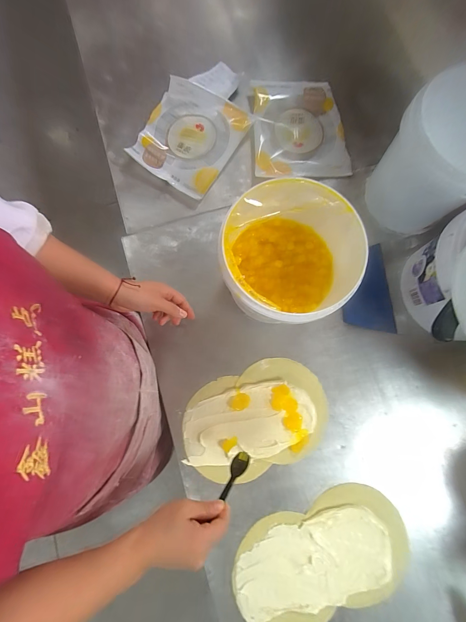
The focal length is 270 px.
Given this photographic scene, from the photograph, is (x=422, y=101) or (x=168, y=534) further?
(x=422, y=101)

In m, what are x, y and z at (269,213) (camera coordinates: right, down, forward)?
(0.050, -0.137, 0.384)

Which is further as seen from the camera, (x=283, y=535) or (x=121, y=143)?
(x=121, y=143)

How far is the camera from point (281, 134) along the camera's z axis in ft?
1.85

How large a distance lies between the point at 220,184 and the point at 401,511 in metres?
0.69

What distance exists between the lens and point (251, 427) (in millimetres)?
487

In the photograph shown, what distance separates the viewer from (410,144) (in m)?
0.47

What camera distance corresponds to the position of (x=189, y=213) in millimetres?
567

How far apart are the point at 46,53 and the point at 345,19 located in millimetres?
1656

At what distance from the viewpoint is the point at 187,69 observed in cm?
63.2

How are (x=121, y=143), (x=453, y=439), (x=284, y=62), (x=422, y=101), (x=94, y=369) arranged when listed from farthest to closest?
(x=284, y=62) > (x=121, y=143) > (x=453, y=439) > (x=422, y=101) > (x=94, y=369)

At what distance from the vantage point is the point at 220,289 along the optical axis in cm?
52.8

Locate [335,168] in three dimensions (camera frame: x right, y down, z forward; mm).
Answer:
(212, -295, 565)

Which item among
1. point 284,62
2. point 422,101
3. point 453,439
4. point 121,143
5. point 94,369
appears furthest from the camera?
point 284,62

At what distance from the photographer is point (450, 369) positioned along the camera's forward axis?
0.51 meters

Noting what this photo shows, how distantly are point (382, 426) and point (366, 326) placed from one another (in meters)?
0.18

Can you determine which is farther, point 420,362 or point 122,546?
point 420,362

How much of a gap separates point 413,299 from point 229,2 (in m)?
0.69

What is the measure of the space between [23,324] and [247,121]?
0.57 metres

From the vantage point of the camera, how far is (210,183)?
573mm

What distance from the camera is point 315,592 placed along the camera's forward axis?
43.9cm

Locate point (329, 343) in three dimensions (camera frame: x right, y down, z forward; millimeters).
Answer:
(184, 63, 524)

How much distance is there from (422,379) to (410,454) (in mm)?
135
